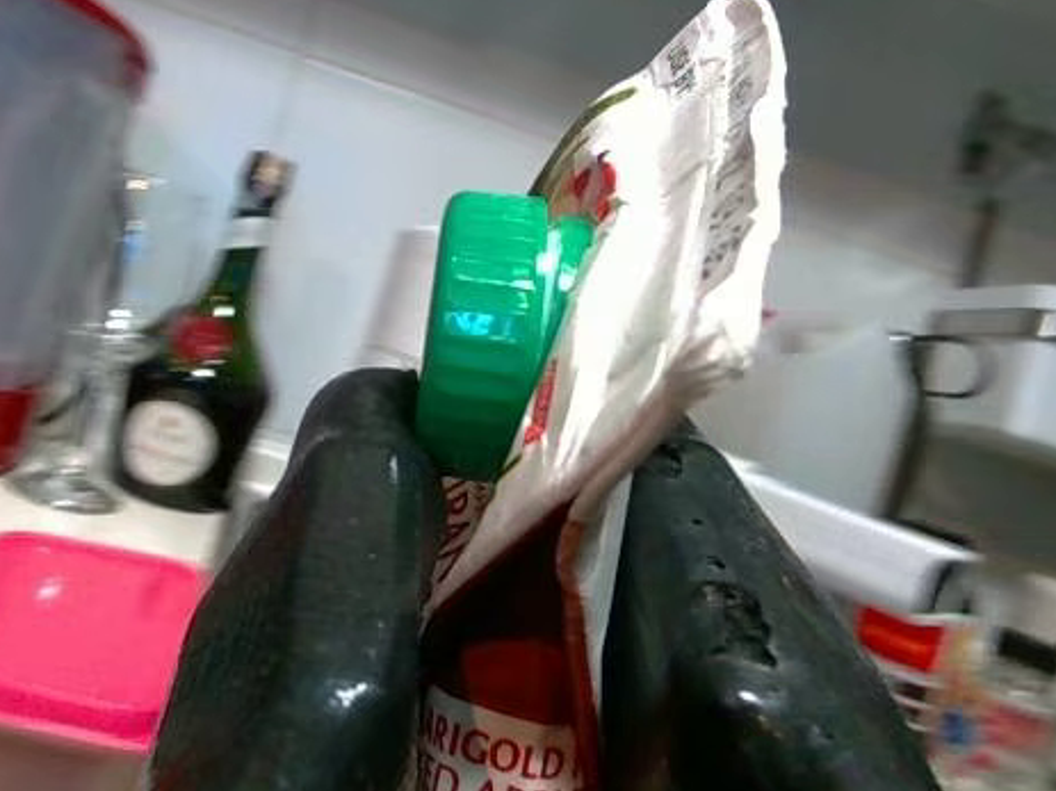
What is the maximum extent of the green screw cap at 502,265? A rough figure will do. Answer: 1 inch.
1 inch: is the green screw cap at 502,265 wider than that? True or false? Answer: False.
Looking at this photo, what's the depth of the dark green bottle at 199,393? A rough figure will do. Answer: 22 inches.
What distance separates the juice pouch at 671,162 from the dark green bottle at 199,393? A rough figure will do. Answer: 20 inches.
